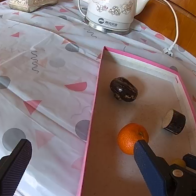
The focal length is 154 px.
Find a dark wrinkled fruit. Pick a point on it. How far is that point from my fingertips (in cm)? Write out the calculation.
Where the fingertips would meet: at (82, 138), depth: about 13.1 cm
Dark wrinkled fruit: at (123, 89), depth: about 22.0 cm
Forward = object depth - fingertip depth = 22.0 - 13.1 = 8.9 cm
Right of the fingertips: about 6.1 cm
Down from the fingertips: about -4.7 cm
Distance = sqrt(forward^2 + right^2 + down^2) = sqrt(8.9^2 + 6.1^2 + (-4.7)^2) = 11.8 cm
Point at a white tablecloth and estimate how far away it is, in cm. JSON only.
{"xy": [13, 65], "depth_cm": 25.4}
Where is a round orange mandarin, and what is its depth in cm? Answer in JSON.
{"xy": [131, 137], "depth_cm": 16.3}
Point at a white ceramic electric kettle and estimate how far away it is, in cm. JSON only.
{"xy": [110, 7], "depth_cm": 36.4}
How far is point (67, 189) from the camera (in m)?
0.147
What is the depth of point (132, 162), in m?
0.175
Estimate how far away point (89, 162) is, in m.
0.167
